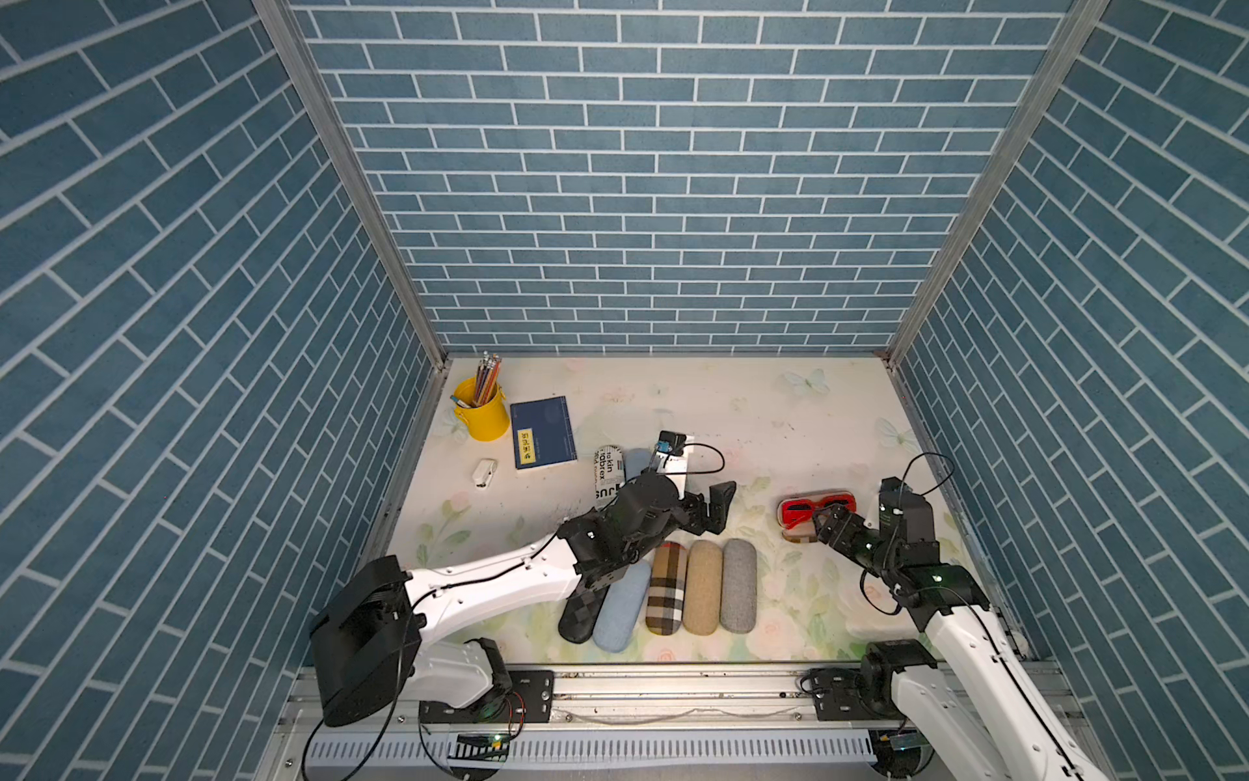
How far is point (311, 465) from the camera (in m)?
0.794
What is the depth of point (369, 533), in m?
0.973
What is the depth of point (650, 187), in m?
0.928
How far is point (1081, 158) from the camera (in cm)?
73.8
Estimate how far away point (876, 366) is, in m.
1.240
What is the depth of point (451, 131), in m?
0.846
